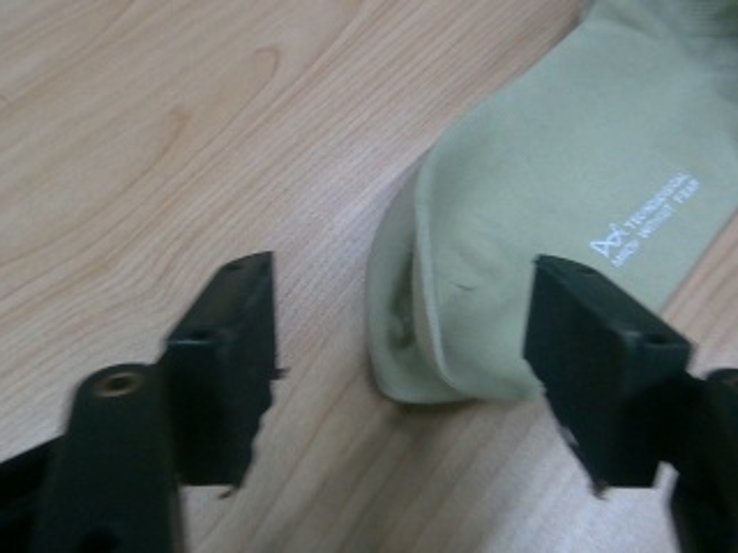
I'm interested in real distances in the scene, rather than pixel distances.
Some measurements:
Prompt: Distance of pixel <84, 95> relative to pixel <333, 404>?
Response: roughly 14.2 cm

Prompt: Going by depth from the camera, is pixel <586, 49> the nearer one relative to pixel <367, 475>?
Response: No.

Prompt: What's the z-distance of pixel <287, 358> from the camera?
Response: That's 13.7 cm.

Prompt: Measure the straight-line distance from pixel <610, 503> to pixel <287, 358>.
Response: My estimate is 8.9 cm.

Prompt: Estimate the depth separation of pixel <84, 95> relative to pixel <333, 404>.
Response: The gap is 4.3 cm.

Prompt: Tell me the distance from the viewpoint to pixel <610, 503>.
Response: 12.4 cm or so.

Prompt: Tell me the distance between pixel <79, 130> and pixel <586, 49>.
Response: Around 17.6 cm.

